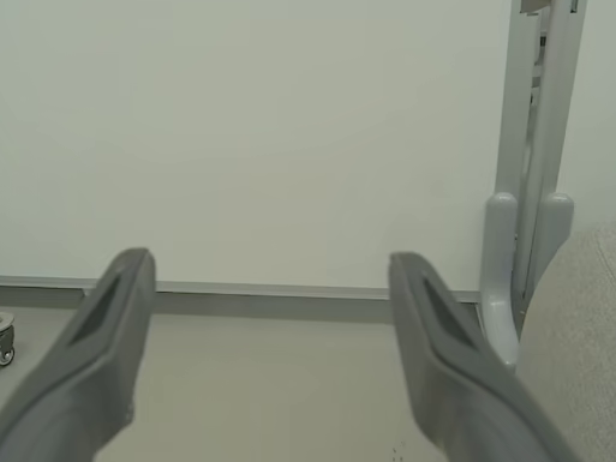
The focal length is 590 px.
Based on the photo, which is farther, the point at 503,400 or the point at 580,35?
the point at 580,35

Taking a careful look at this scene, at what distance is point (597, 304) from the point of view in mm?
457

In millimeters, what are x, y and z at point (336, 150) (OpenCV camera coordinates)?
(37, -110, 810)

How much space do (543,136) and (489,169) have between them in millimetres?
76

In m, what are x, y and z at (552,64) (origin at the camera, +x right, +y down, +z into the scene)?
(0.291, -0.200, 0.729)

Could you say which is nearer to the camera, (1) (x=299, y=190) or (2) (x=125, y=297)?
(2) (x=125, y=297)

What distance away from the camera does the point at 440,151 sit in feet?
2.607

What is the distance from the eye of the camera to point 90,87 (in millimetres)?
805

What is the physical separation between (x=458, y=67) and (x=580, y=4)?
0.482 feet

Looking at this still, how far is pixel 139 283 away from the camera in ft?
0.323

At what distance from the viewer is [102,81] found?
31.47 inches

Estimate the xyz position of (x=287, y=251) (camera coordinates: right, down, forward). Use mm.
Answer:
(-33, 32, 892)

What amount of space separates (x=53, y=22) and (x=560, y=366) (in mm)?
729

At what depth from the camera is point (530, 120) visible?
2.530 ft

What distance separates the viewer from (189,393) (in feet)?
2.709

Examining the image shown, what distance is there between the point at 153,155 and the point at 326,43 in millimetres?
297

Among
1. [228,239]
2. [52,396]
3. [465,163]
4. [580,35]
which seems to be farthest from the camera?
[228,239]

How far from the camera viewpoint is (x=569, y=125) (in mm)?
757

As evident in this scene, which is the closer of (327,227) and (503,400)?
(503,400)

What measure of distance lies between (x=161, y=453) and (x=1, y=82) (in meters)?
0.571

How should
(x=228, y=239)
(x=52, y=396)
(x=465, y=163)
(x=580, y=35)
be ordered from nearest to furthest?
(x=52, y=396) < (x=580, y=35) < (x=465, y=163) < (x=228, y=239)

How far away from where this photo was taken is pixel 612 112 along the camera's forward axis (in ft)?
2.439

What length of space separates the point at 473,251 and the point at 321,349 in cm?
26.3
